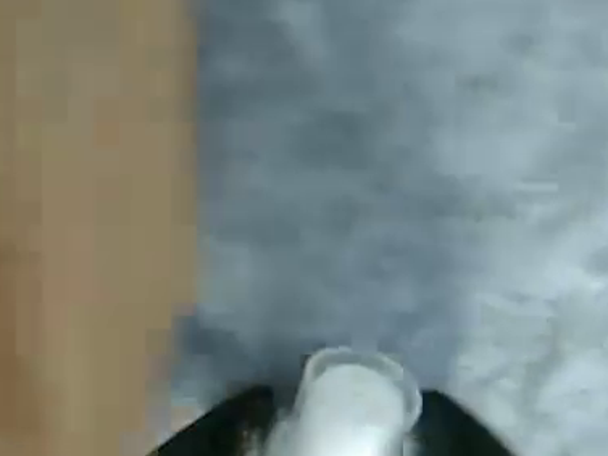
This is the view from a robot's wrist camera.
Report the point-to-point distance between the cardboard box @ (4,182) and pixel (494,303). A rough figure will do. 6 centimeters
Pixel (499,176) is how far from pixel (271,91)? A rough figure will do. 3 centimeters
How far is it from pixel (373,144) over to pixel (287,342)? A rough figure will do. 3 centimeters
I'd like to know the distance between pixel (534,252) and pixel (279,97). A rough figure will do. 4 centimeters
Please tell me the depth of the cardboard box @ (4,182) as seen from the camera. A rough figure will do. 9 centimeters
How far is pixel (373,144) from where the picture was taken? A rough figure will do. 9 centimeters
